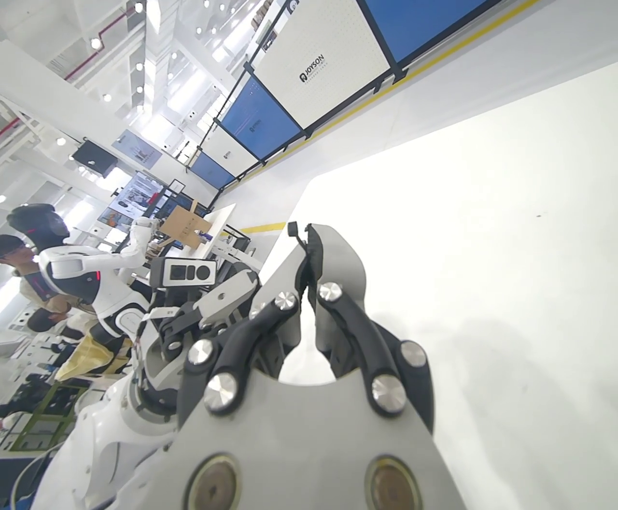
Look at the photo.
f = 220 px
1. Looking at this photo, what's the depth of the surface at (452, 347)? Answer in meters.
about 0.240 m
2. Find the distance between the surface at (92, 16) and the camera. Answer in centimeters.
about 299.3 cm
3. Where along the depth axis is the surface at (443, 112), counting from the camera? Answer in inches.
about 64.6 in
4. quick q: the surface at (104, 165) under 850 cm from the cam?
yes
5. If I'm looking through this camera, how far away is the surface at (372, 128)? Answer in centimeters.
about 223.5 cm
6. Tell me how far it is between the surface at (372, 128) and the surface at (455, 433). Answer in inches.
about 97.1 in
